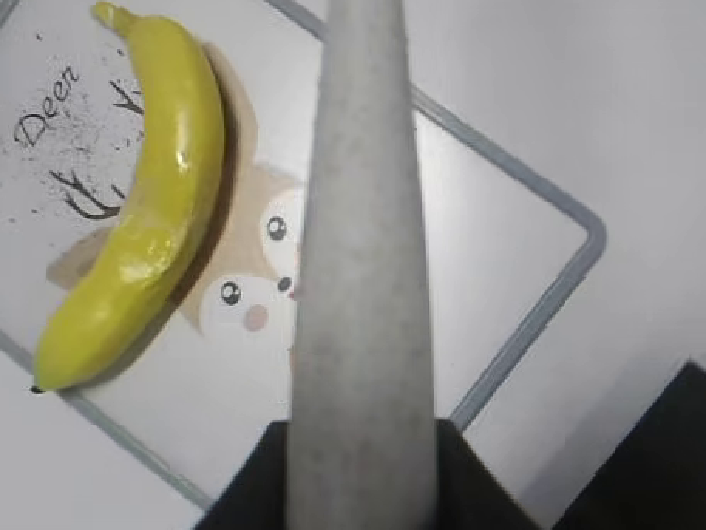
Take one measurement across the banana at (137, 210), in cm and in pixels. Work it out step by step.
Physical size ~ 16.0 cm
Endpoints: (112, 365), (169, 19)
Size in pixels = sqrt((169 - 112)**2 + (365 - 19)**2) = 351 px
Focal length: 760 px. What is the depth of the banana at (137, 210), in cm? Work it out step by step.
Distance from the camera = focal length * physical size / size in pixels = 760 * 16.0 / 351 = 34.6 cm
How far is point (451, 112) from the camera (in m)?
0.342
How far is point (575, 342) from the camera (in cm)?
34.0
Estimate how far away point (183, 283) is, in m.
0.367
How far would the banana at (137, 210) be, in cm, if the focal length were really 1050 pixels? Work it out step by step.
Distance from the camera = focal length * physical size / size in pixels = 1050 * 16.0 / 351 = 47.9 cm
